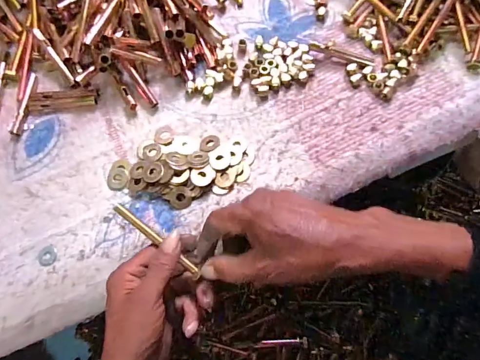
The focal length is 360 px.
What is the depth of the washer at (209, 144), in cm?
43.2
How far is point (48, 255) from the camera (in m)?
0.39
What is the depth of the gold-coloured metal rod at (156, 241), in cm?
34.4
